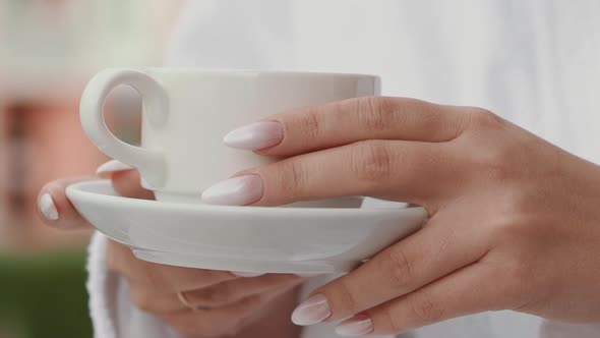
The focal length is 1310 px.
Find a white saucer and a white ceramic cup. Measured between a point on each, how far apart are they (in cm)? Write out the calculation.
White saucer: pixel (246, 232), depth ~ 49.2 cm
White ceramic cup: pixel (202, 119), depth ~ 55.3 cm
Difference in the image plane ~ 4.9 cm
Depth difference = 55.3 - 49.2 = 6.1 cm
Total distance = sqrt(difference in the image plane**2 + depth difference**2) = sqrt(4.9**2 + 6.1**2) = 7.8 cm
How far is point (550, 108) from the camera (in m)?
0.79
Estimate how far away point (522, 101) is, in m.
0.80
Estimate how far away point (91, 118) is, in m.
0.54
